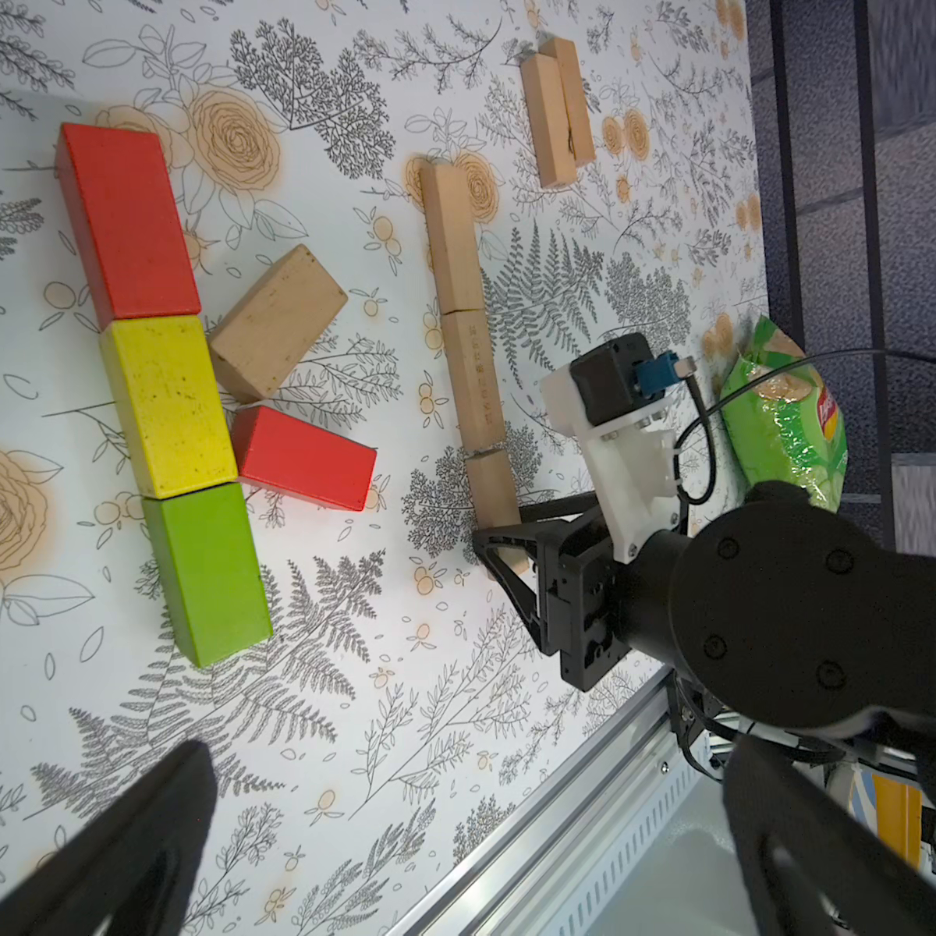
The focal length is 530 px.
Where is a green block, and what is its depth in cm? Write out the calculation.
Position in the image: (196, 524)
Endpoints: (191, 493), (227, 656)
Apparent span = sqrt((227 - 191)^2 + (656 - 493)^2) = 167 px
True span: about 6.0 cm
Distance from the camera = focal length * true span / apparent span = 530 * 6.0 / 167 = 19.0 cm
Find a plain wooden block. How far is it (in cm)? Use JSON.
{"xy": [285, 313], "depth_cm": 21.7}
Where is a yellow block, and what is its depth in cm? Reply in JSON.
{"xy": [154, 352], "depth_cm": 18.5}
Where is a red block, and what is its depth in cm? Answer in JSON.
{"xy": [113, 170], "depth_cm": 17.8}
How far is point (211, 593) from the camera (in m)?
0.20
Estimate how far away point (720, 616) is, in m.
0.15
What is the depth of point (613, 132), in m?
0.43
